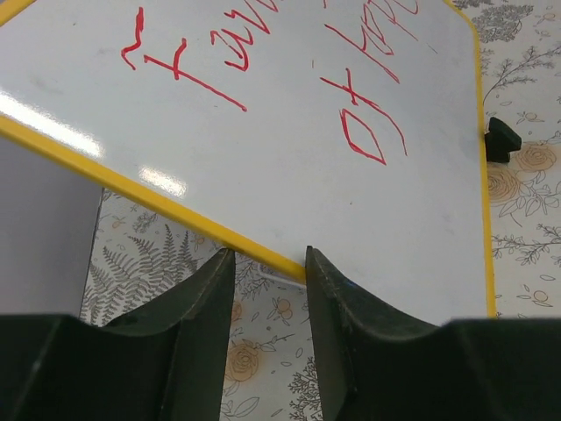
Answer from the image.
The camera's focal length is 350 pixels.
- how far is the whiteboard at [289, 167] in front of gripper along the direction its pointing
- About 3.8 cm.
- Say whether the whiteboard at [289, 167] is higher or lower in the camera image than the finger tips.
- Higher.
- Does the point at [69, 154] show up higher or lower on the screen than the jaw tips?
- Higher.
